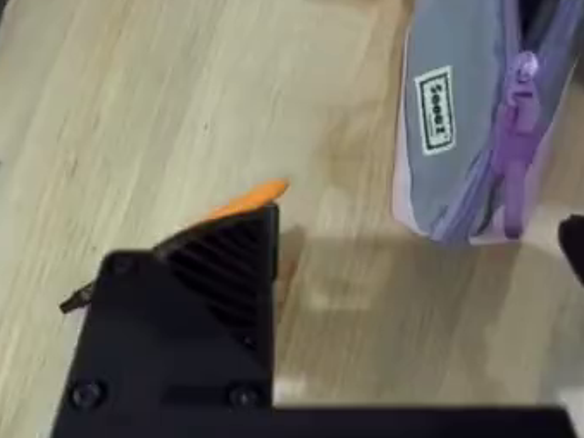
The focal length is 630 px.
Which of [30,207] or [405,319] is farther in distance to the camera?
[30,207]

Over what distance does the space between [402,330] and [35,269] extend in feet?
0.701

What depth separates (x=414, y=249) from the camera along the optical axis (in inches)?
13.58

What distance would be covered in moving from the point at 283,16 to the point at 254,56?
0.030m

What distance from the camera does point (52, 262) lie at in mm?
367

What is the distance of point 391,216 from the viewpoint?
349mm

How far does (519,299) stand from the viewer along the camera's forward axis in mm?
336

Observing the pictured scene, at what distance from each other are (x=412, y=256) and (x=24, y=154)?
0.783ft

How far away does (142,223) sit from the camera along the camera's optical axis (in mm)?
364

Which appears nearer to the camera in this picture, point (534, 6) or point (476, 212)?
point (534, 6)

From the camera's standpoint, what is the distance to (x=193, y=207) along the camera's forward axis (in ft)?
1.188

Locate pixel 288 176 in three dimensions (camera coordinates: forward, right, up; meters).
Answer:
(0.358, -0.002, 0.024)

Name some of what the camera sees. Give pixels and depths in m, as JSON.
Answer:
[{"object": "small white label", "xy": [434, 111], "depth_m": 0.294}, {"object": "bag", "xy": [465, 99], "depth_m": 0.274}]

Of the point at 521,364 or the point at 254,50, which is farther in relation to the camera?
the point at 254,50

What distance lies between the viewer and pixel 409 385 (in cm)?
33.6

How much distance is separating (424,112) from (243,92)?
11.7cm

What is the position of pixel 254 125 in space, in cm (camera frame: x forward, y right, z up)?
(36.5, -2.2, 5.5)

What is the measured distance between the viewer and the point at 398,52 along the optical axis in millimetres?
361
